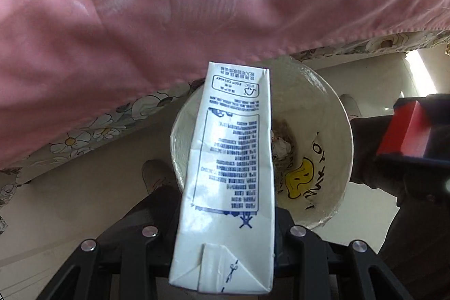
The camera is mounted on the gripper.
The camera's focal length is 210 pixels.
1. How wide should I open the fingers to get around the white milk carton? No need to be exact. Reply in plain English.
The white milk carton measures 4 cm across.
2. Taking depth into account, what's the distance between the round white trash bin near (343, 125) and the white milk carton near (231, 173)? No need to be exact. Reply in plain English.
The white milk carton lies at a distance from the round white trash bin of about 25 cm.
